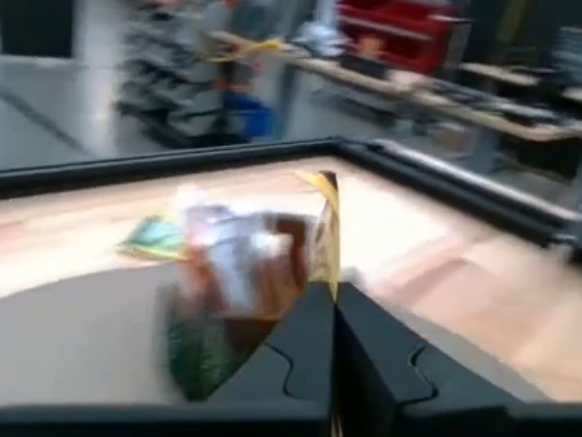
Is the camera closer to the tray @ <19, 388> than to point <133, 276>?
Yes.
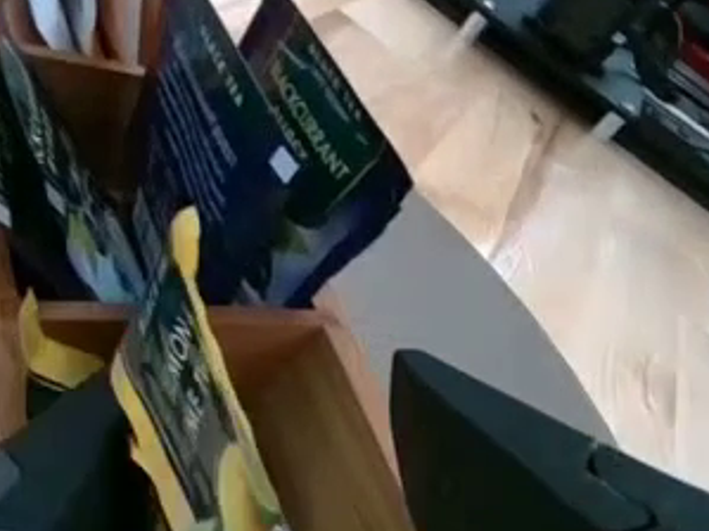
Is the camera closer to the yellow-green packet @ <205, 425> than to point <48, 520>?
No.
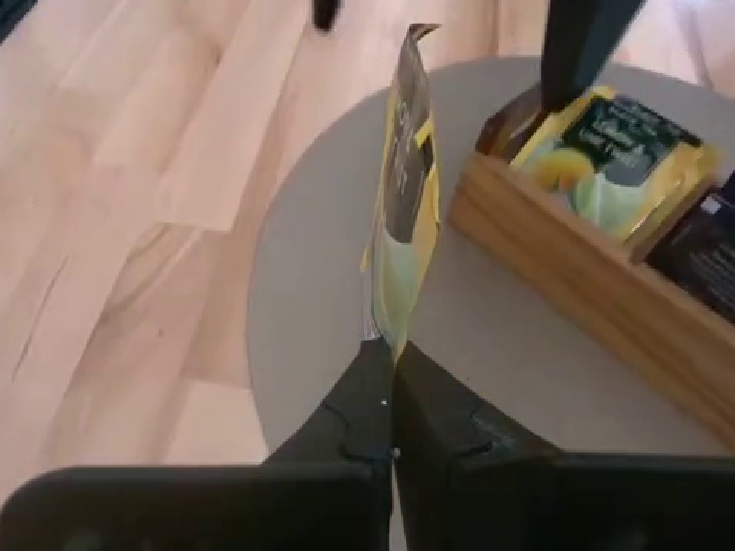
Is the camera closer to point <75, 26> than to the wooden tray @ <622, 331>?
No.
